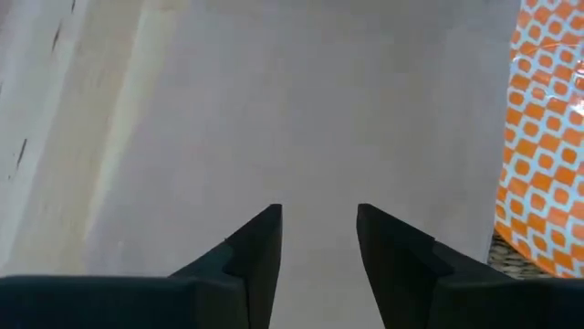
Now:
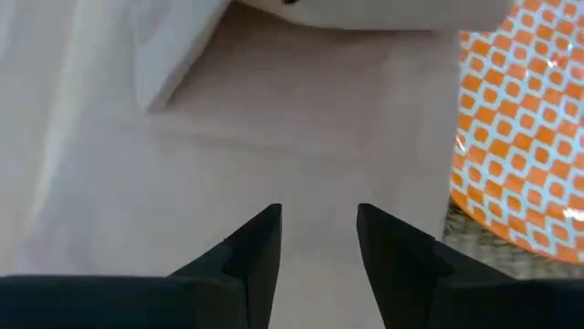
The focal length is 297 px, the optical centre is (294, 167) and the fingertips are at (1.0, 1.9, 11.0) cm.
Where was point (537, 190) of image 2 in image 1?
[581, 225]
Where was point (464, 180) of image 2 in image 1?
[506, 212]
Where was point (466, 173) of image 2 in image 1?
[508, 205]
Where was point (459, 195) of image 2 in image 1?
[503, 227]
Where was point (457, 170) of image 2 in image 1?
[500, 202]
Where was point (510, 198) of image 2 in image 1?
[554, 232]
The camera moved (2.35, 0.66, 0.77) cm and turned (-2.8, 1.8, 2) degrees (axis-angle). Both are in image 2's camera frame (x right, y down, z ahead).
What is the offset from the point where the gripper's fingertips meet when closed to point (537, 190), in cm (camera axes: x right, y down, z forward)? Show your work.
Match in image 1: (581, 225)
Lens distortion: small
Corrected for the turn = (581, 225) rotated by (2.8, -1.8, -2) degrees = (563, 199)
Disparity in x = 563 - 537 = 26 px
Pixels from centre = 563 - 294 = 269 px
Depth = (focal length × move right - pixels from centre × move ahead) / disparity = (297 × 2.35 - 269 × 0.77) / 26 = (697.95 - 207.13) / 26 = 490.82 / 26 = 18.9 cm
Right of the camera ≈ 15.8 cm
Down from the camera ≈ 1.5 cm
Offset = (right, down, depth) - fingertips = (15.8, 1.5, 18.9) - (1.0, 1.9, 11.0) = (14.8, -0.4, 7.9) cm
Between the fingers? no
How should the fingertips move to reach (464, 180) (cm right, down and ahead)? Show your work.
Match in image 1: (506, 212)
Lens distortion: small, but the point shifts too little to triangulate reliably
Depth ≈ 17.9 cm
Right of the camera = (x - centre x) × depth / focal length = (464 - 294) × 17.9 / 297 = 10.2 cm
Down from the camera = (y - centre y) × depth / focal length = (180 - 167) × 17.9 / 297 = 0.8 cm
Offset = (right, down, depth) - fingertips = (10.2, 0.8, 17.9) - (1.0, 1.9, 11.0) = (9.2, -1.1, 6.9) cm
Between the fingers? no
